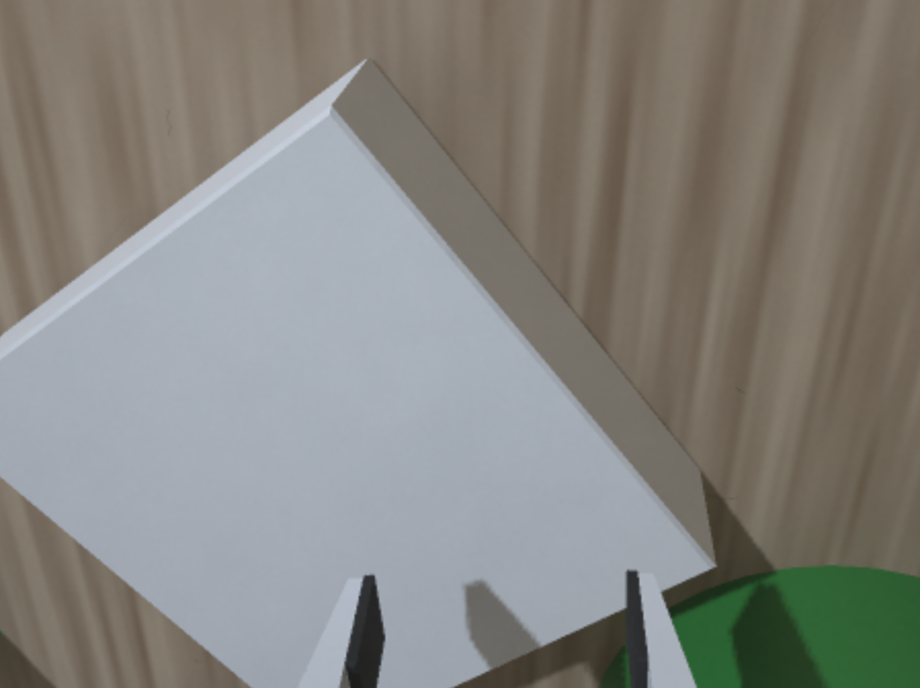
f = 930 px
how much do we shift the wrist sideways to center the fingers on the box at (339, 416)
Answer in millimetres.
28 mm to the left
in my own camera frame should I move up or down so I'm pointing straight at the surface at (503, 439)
up
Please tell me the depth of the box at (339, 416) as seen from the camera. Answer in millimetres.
156 mm
